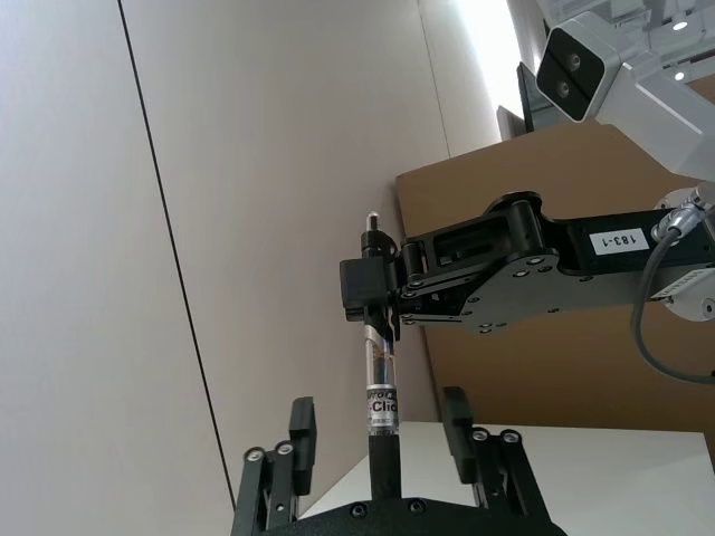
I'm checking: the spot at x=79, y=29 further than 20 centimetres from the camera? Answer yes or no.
Yes.

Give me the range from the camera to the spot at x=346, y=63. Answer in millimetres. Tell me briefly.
Relative to the camera, the spot at x=346, y=63 sits at a depth of 951 millimetres.

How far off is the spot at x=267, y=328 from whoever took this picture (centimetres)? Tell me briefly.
The spot at x=267, y=328 appears at a camera distance of 65.4 centimetres.

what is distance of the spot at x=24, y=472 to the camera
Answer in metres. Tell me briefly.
The estimated depth of the spot at x=24, y=472 from the camera is 0.389 metres.

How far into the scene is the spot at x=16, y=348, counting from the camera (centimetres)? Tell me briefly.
Relative to the camera, the spot at x=16, y=348 sits at a depth of 39.8 centimetres.

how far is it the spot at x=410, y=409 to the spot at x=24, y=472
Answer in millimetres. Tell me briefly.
The spot at x=410, y=409 and the spot at x=24, y=472 sit about 712 millimetres from each other.

